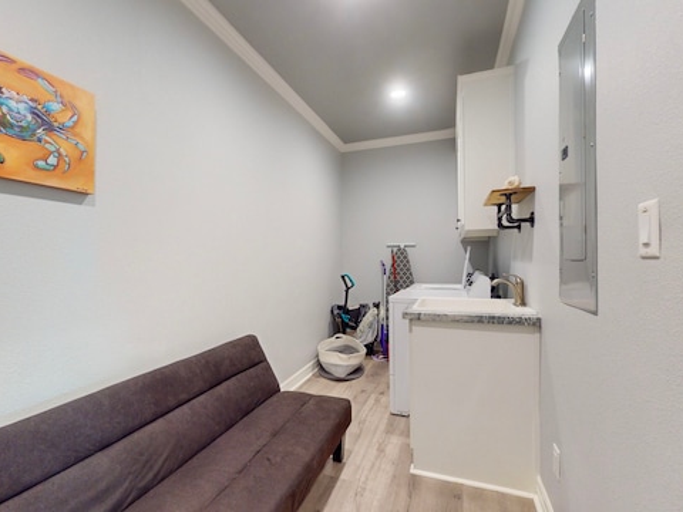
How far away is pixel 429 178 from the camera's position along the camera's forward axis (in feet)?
14.3

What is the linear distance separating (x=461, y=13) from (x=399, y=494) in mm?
2929

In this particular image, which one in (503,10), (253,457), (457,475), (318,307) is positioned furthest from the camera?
(318,307)

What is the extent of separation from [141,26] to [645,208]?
2124 millimetres

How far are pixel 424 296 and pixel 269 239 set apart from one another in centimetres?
141

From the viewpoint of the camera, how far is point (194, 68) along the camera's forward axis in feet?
6.38

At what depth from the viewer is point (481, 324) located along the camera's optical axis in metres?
1.83

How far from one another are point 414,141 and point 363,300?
7.26 feet

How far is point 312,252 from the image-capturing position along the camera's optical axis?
3716 mm

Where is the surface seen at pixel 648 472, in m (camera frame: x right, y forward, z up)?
(0.66, 0.78, -0.47)

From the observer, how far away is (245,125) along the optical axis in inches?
97.6

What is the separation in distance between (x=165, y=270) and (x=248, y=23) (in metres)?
1.74

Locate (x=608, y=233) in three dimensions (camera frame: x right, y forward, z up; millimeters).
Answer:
(720, 972, 60)

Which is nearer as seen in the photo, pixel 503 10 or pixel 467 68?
pixel 503 10

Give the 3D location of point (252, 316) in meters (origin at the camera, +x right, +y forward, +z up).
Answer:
(-0.71, 2.54, -0.47)

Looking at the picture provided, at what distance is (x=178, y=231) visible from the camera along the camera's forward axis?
5.98ft

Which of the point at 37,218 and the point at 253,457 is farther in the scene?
the point at 253,457

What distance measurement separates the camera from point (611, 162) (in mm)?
958

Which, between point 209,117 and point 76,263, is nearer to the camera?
point 76,263

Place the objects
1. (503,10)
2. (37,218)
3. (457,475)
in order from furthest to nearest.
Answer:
(503,10) → (457,475) → (37,218)

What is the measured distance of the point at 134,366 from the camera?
1.53 m

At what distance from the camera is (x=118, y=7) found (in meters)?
1.47

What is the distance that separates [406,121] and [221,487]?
383 cm
